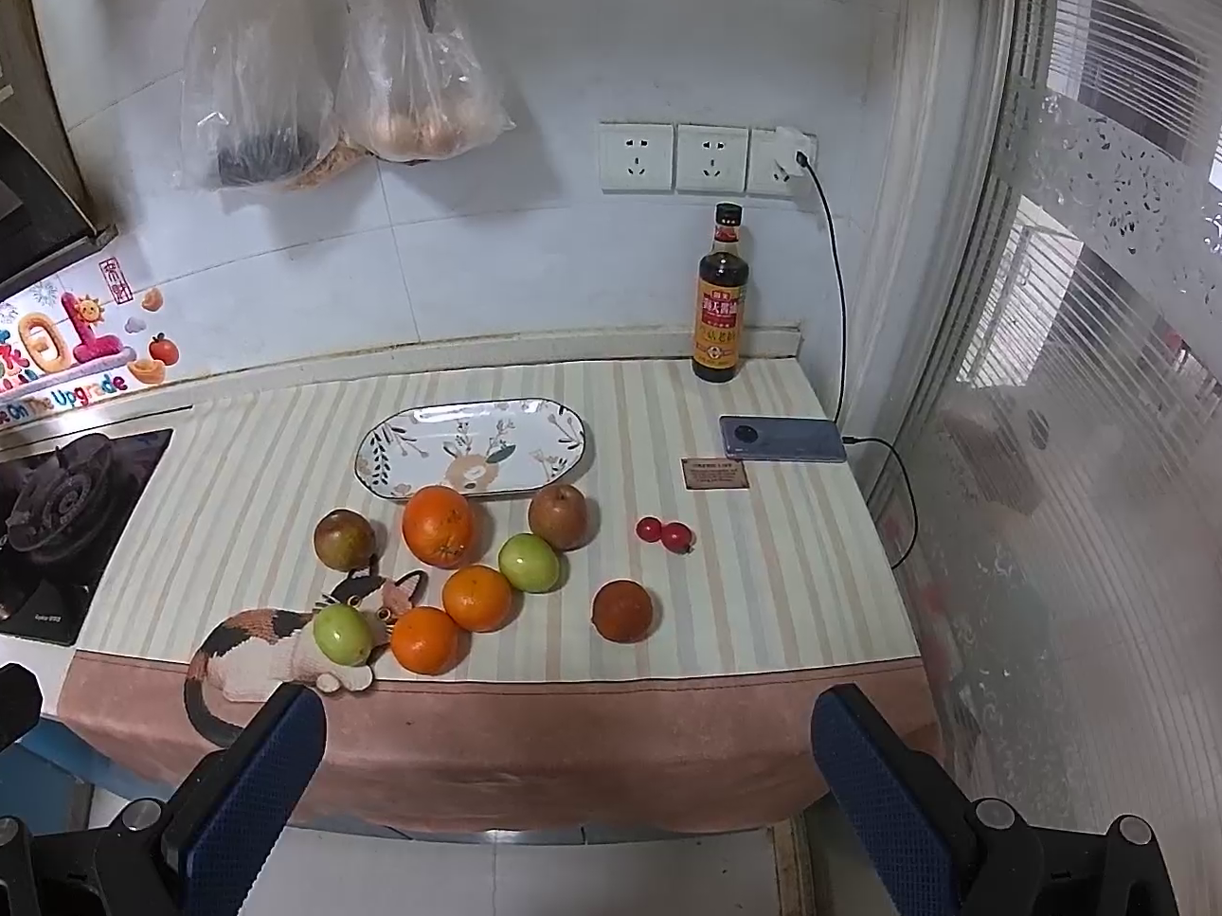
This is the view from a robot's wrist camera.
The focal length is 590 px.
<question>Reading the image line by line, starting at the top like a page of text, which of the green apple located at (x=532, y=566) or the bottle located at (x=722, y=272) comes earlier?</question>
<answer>The bottle</answer>
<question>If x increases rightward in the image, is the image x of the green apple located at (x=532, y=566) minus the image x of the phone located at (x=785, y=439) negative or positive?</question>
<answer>Negative</answer>
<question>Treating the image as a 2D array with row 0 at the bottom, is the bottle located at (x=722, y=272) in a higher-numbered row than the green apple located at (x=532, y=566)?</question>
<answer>Yes</answer>
